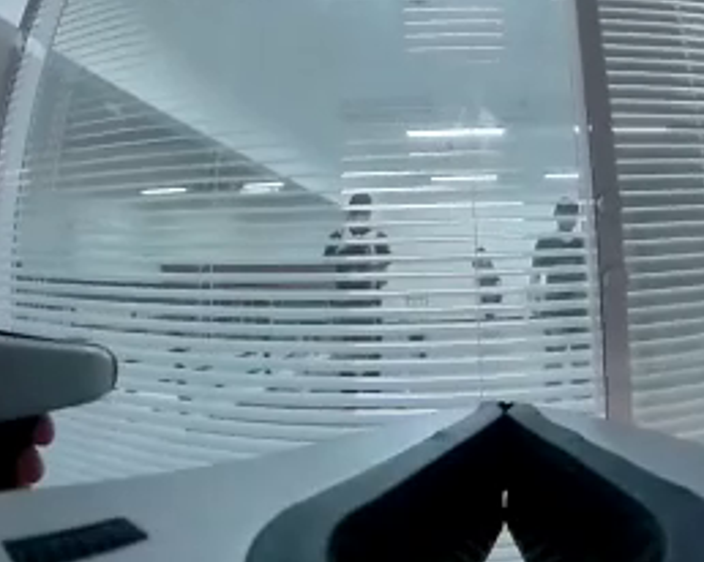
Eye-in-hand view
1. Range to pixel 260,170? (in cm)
~57.3 centimeters.
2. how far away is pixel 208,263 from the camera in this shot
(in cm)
~59.4 centimeters.
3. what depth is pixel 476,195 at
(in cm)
~49.6 centimeters.
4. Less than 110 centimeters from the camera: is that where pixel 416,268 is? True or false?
True.
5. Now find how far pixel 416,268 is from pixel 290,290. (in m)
~0.164 meters.
